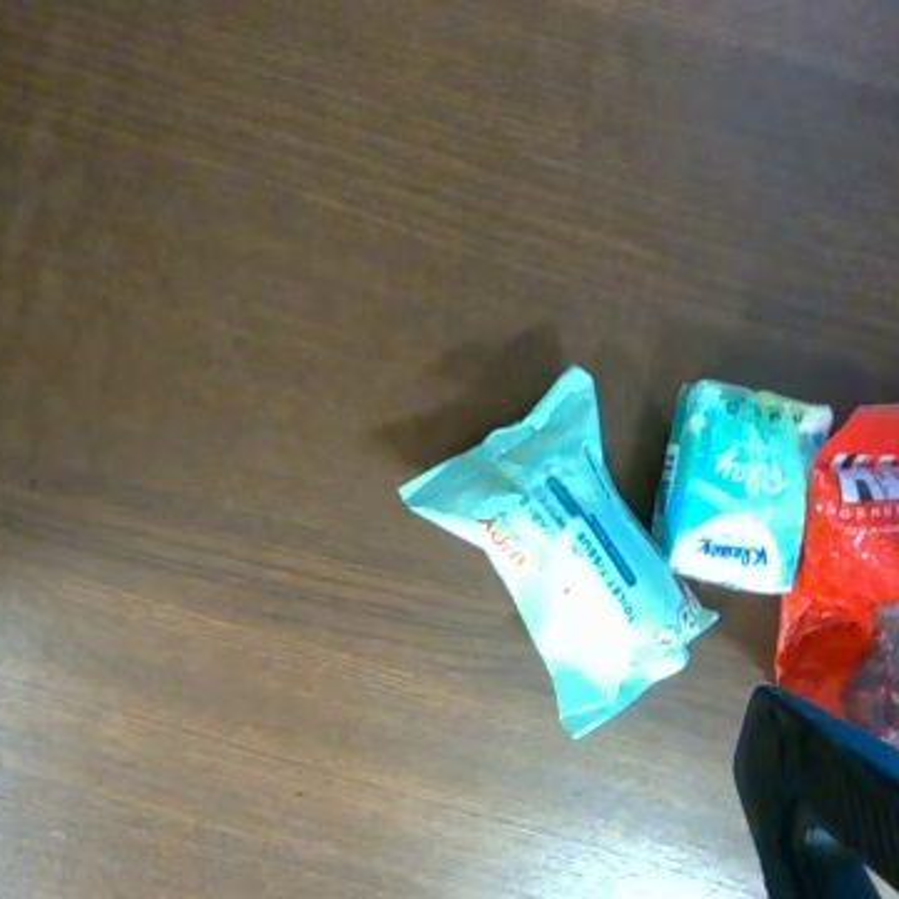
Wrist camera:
How far do the fingertips need to slide left or right to match up with the unscanned teal wipes packet at (523, 495)?
Options: 6.6 centimeters left | 6.6 centimeters right
Answer: 6.6 centimeters right
